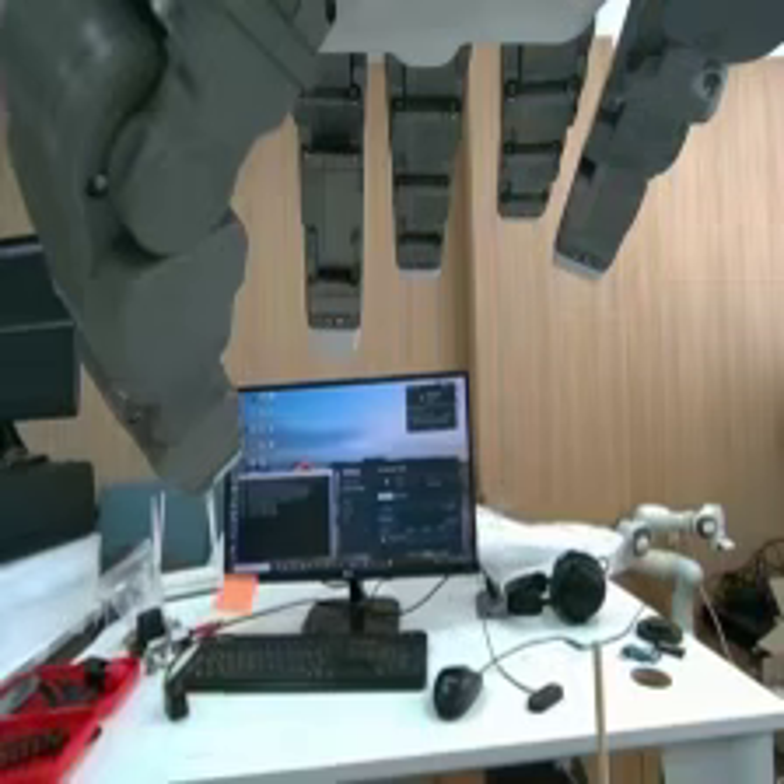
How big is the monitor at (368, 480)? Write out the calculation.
Real span ≈ 52.8 cm
Edges: (229, 488), (470, 475)
Apparent span = √((470 - 229)² + (488 - 475)²) = 241 px
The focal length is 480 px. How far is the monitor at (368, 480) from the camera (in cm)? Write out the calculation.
Distance from the camera = focal length · real span / apparent span = 480 · 52.8 / 241 = 105.2 cm
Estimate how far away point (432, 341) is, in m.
2.94
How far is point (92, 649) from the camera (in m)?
0.97
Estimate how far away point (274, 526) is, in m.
1.04
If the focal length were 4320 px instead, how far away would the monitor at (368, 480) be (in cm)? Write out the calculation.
Distance from the camera = focal length · real span / apparent span = 4320 · 52.8 / 241 = 946.5 cm
